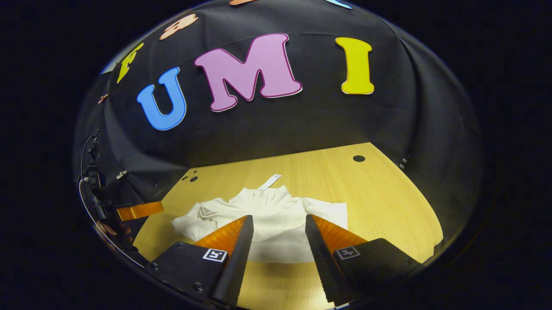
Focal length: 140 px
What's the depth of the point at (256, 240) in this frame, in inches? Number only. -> 11.9
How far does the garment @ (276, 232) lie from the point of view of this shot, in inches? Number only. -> 12.5
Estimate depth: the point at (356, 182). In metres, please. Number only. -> 0.428
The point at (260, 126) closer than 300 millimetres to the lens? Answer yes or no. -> No.
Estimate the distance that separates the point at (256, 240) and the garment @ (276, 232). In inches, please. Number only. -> 2.2
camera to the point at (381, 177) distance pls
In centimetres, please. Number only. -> 40.9
